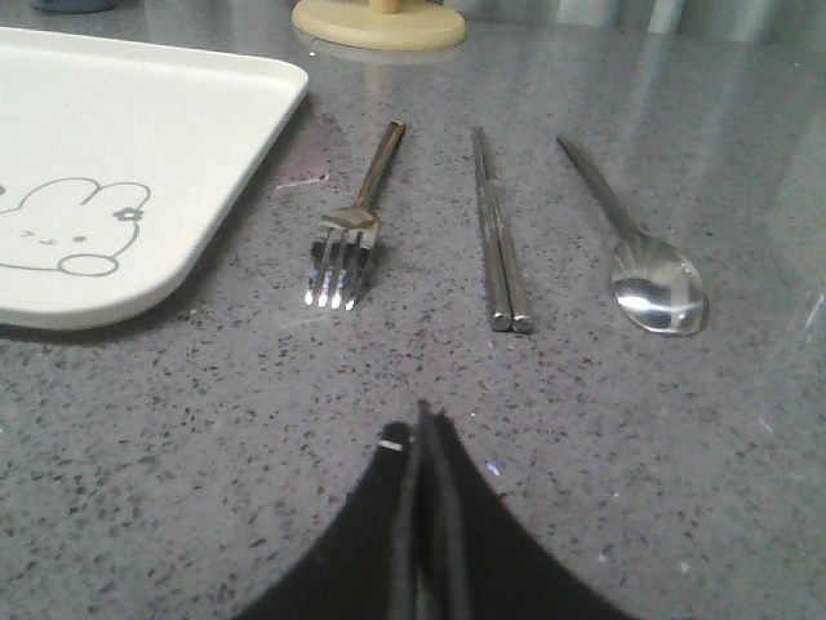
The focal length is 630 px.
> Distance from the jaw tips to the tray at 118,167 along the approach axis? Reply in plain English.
Something like 0.196 m.
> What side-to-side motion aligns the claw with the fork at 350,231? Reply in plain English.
Maybe 0.025 m left.
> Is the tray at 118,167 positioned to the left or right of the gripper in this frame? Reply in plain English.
From what I can see, left.
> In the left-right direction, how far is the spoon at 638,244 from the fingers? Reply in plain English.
Looks like 0.092 m right.
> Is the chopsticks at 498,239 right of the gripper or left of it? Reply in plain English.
The chopsticks at 498,239? right.
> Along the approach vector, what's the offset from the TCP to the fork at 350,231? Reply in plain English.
0.127 m or so.
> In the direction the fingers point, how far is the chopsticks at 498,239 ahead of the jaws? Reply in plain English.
0.159 m from the fingertips.
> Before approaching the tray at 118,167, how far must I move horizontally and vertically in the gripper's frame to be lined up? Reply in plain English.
Move 0.137 m left and 0.023 m up.
